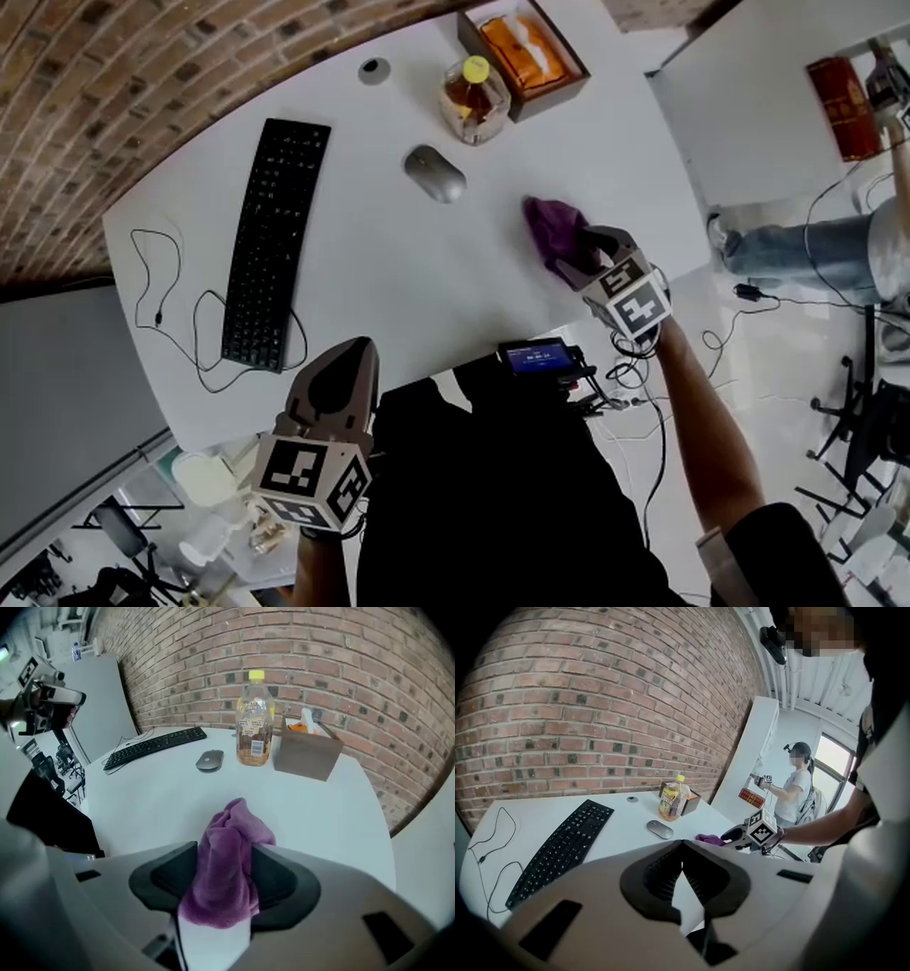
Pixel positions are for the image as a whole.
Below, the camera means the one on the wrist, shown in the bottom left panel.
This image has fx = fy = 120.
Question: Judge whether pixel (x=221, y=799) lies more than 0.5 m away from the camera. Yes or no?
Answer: no

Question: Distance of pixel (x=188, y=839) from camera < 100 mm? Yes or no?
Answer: no

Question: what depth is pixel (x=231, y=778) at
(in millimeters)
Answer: Estimated at 252 mm.

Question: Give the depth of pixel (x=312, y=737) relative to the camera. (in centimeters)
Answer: I'd estimate 18.4 cm.

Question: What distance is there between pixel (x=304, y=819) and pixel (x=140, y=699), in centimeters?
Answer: About 124.9 cm, straight-line.

